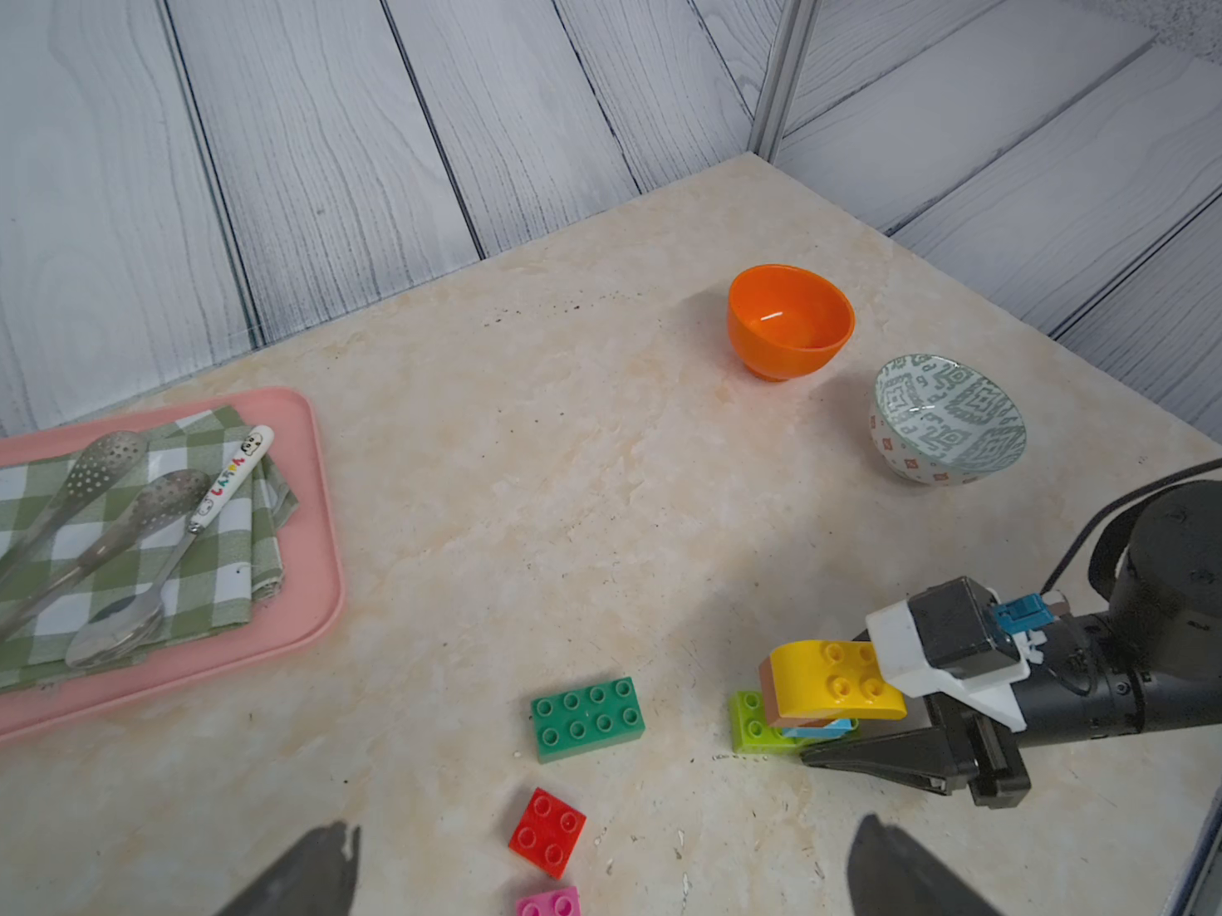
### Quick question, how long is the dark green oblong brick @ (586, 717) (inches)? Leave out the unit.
2.5

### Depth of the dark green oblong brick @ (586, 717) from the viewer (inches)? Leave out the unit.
12.8

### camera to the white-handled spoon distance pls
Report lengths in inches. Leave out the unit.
14.7

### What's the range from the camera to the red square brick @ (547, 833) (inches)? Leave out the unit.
11.6

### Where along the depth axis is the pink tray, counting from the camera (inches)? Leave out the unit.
14.6

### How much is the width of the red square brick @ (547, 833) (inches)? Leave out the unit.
1.2

